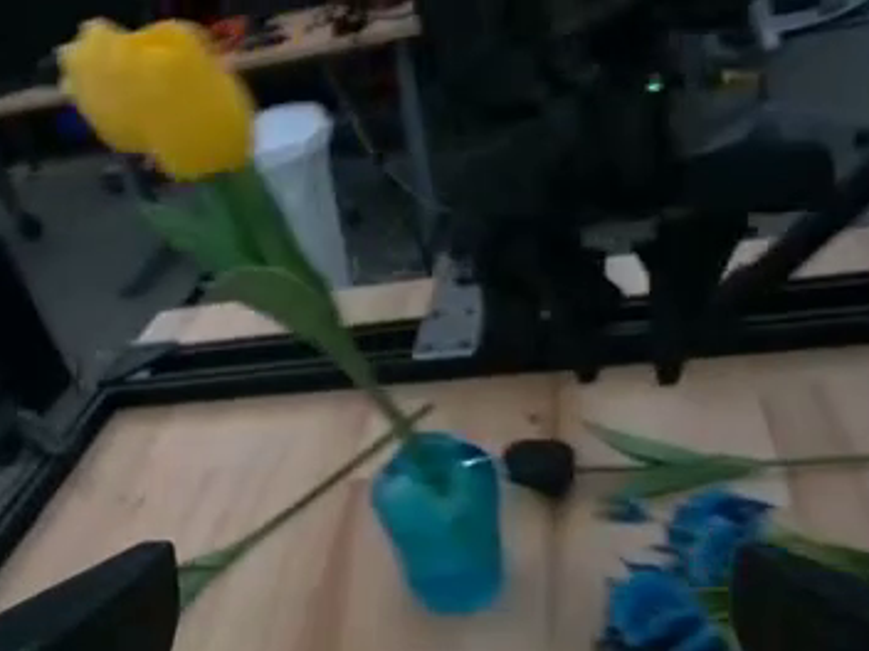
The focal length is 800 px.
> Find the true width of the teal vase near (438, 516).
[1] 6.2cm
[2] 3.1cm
1
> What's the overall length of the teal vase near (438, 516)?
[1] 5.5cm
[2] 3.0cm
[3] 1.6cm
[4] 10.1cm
4
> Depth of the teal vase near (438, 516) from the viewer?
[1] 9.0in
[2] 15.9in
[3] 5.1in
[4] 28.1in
2
